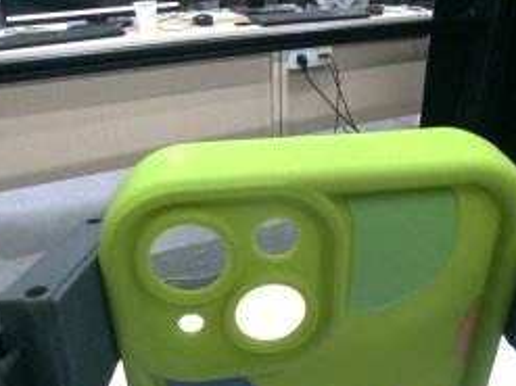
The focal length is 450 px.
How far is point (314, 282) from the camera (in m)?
0.08
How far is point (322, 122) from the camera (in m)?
1.79
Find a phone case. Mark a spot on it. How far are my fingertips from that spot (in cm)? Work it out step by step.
Where the fingertips would meet: pixel (316, 226), depth ~ 11.2 cm
Phone case: pixel (387, 307), depth ~ 8.3 cm
Ahead = object depth - fingertip depth = 8.3 - 11.2 = -2.9 cm
Right of the fingertips ~ 1.0 cm
Down from the fingertips ~ 1.3 cm
Total distance = sqrt(ahead**2 + right**2 + down**2) = sqrt((-2.9)**2 + 1.0**2 + 1.3**2) = 3.3 cm
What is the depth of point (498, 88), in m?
1.36
